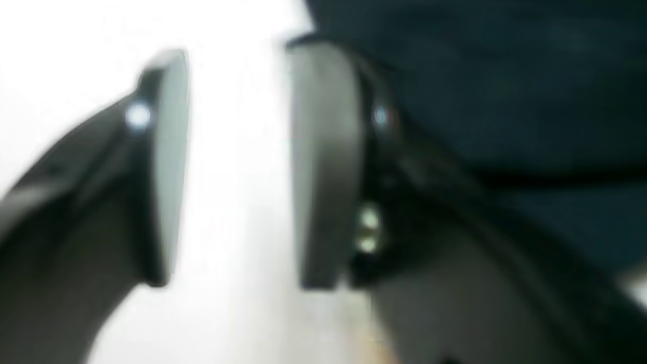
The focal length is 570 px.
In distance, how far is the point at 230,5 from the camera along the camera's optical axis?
16.9cm

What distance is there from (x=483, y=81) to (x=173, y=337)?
0.407 ft

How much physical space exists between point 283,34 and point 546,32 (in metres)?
0.069

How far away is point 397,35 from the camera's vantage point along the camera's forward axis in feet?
0.510

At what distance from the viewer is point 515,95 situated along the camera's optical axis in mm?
148

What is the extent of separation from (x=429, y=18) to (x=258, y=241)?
0.081 metres

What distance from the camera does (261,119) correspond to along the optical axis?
0.170m

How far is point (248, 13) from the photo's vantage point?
0.550 feet

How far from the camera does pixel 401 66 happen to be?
0.156 m

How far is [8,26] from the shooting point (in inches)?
7.81

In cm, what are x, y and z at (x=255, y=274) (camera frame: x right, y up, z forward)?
(-2.1, -2.8, 17.7)

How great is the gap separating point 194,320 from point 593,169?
0.122m

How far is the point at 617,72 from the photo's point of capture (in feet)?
0.463

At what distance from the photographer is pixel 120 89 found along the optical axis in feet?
0.607

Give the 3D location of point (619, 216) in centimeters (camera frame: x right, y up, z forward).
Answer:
(6.8, -0.7, 14.4)

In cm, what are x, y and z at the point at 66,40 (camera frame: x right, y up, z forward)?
(-9.2, 5.0, 19.0)
